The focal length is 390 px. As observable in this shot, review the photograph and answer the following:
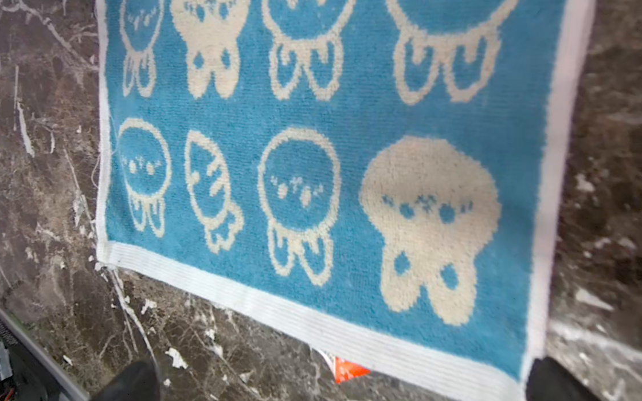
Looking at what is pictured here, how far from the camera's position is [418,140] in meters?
0.140

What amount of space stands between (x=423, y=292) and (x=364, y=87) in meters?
0.078

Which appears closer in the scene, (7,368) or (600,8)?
(600,8)

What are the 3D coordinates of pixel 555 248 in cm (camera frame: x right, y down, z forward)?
(7.9, 1.5, 12.7)

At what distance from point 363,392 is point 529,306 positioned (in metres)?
0.086

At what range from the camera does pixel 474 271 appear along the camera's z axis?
0.139 m

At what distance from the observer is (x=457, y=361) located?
14.8cm

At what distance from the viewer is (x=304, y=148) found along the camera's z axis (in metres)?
0.170

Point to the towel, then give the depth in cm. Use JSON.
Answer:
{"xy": [329, 85], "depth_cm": 15.8}

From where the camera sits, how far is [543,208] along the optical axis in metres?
0.124

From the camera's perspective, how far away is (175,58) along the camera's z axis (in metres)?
0.211

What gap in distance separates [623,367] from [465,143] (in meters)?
0.082

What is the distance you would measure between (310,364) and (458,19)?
0.525ft

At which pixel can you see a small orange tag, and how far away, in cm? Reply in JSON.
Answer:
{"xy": [349, 370], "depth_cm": 18.4}

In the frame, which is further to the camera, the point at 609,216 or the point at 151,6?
the point at 151,6

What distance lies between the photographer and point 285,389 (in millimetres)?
210

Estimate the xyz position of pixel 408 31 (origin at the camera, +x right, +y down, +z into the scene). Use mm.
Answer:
(33, -59, 135)

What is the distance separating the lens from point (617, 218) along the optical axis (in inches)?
4.53

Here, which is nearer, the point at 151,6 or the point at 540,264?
the point at 540,264
